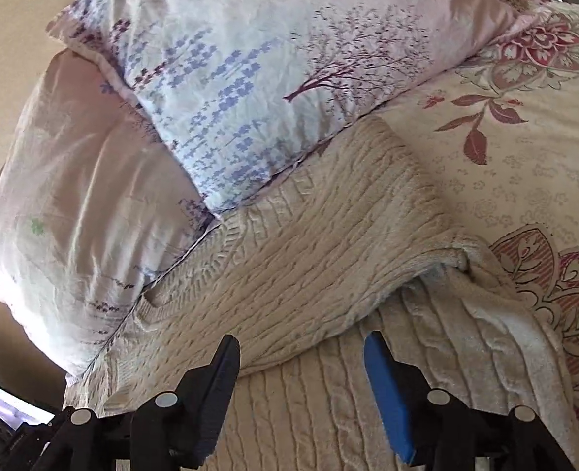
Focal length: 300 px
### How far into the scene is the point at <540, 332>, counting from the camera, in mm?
About 80 mm.

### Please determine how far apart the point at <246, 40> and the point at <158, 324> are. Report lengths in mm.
About 312 mm.

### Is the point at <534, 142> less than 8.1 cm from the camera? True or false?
False.

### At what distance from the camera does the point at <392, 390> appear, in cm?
About 7.6 cm.

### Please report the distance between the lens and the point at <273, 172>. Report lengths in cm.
About 30.1 cm.

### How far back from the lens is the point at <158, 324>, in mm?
About 319 mm.

